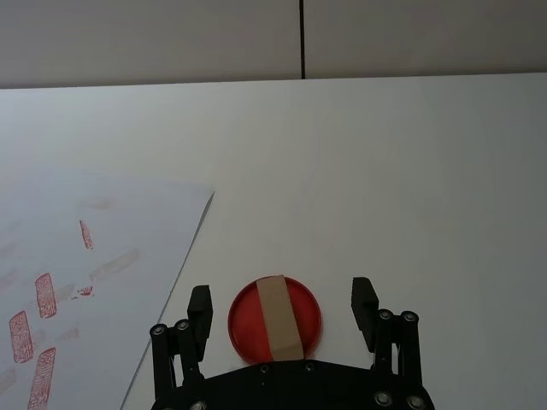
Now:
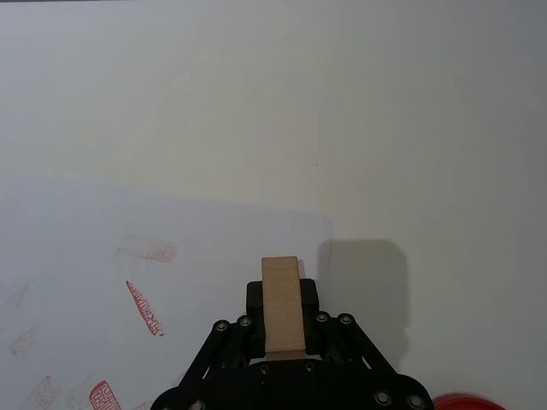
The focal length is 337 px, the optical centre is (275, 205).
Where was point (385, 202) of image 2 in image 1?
[252, 178]
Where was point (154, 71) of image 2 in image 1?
[130, 114]
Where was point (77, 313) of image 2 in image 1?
[42, 237]
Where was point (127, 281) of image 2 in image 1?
[80, 220]
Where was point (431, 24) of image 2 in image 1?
[301, 91]
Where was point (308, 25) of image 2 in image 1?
[228, 92]
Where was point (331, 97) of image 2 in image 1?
[231, 126]
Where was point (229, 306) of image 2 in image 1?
[140, 233]
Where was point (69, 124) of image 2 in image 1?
[72, 140]
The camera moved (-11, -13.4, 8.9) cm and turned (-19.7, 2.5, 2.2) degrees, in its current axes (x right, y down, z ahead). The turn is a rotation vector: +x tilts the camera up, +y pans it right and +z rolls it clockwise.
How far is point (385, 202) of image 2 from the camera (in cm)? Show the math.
In image 1: (252, 178)
Lens distortion: small
With the camera's turn undone = (252, 178) rotated by (19.7, -2.5, -2.2) degrees = (231, 54)
Disparity in x = 231 - 385 = -154 px
Pixels from centre = 231 - 275 = -44 px
Depth = (focal length * move right - pixels from centre * move ahead) / disparity = (337 * (-11) - (-44) * 8.9) / (-154) = (-3707 - (-391.6)) / (-154) = -3315.4 / (-154) = 21.5 cm
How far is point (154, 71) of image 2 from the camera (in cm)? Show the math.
In image 1: (130, 114)
Lens distortion: small
With the camera's turn undone = (130, 114) rotated by (19.7, -2.5, -2.2) degrees = (78, -26)
Disparity in y = -26 - 71 = -97 px
Pixels from centre = -26 - 205 = -231 px
Depth = (focal length * move down - pixels from centre * move ahead) / disparity = (337 * (-13.4) - (-231) * 8.9) / (-97) = (-4515.8 - (-2055.9)) / (-97) = -2459.9 / (-97) = 25.4 cm
